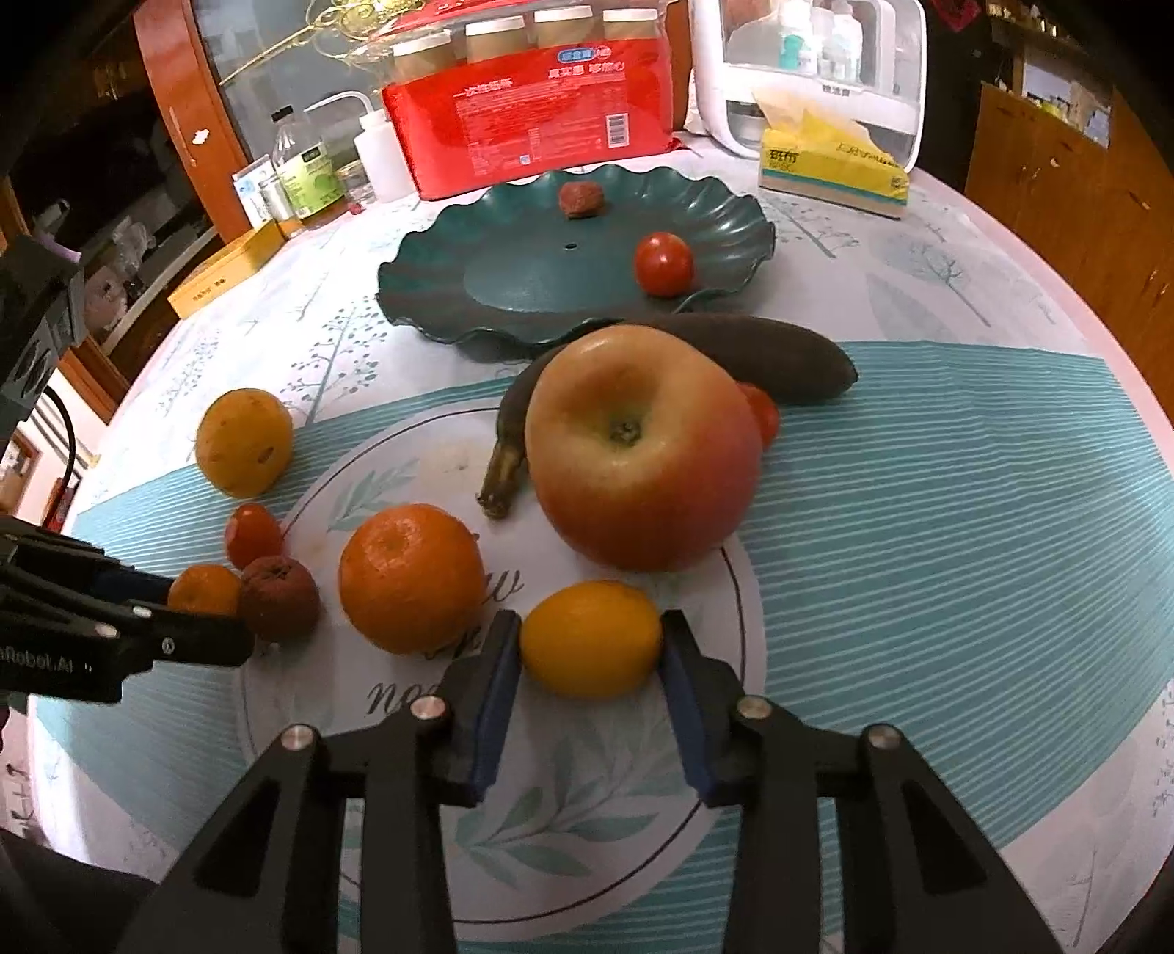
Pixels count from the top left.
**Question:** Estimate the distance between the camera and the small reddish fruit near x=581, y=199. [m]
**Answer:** 0.258

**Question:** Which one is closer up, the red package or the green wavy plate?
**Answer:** green wavy plate

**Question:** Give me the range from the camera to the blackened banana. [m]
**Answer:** 0.150

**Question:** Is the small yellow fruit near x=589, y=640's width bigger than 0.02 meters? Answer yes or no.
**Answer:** yes

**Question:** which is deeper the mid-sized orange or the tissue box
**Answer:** tissue box

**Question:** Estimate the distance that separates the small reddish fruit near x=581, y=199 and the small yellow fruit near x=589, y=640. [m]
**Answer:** 0.288

